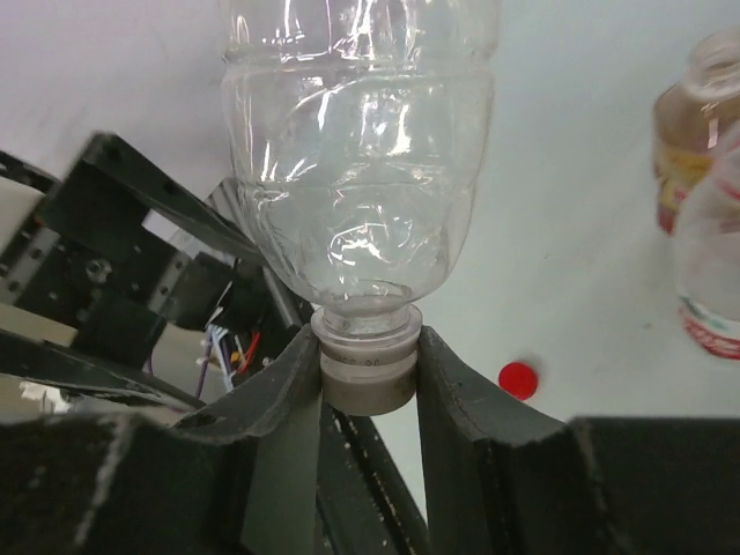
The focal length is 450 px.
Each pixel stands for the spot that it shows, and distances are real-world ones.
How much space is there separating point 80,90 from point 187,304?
37.8 cm

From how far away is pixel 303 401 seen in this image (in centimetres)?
10.3

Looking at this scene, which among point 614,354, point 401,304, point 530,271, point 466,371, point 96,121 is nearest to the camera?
point 466,371

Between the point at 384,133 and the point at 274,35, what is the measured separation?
32 mm

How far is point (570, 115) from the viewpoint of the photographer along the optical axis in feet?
1.511

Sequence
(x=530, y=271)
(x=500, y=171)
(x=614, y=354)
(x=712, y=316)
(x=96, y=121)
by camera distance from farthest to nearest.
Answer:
1. (x=96, y=121)
2. (x=500, y=171)
3. (x=530, y=271)
4. (x=614, y=354)
5. (x=712, y=316)

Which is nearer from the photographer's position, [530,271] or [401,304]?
[401,304]

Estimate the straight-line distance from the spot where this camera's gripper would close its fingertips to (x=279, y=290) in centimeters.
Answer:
46.7

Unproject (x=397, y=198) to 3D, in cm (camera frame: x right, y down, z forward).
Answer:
(0.5, -2.0, 11.0)

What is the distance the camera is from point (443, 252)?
0.122 metres

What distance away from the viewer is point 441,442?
93 millimetres

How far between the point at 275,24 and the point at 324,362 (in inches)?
3.36

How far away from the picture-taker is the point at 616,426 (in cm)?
3.4

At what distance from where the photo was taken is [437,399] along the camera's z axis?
0.311ft

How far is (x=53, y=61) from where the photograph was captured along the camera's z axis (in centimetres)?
58.9

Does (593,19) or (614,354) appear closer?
(614,354)

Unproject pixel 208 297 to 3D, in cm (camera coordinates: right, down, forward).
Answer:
(-18.7, 1.9, 50.8)

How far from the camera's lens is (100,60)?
61.0 cm

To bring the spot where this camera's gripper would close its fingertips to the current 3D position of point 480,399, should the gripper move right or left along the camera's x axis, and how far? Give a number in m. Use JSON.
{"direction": "right", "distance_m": 0.021}

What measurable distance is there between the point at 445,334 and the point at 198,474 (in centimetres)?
41.1

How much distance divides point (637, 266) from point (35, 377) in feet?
1.384

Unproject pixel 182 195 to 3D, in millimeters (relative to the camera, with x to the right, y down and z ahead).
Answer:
(-114, -50, 267)

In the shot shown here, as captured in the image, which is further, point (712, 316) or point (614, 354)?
point (614, 354)

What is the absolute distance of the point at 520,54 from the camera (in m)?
0.529

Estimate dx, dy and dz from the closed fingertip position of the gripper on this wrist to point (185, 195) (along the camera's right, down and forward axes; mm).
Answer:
(-111, -67, 118)

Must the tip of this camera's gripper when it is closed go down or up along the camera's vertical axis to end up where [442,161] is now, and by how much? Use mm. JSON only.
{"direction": "up", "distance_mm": 46}

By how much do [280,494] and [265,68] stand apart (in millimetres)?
90
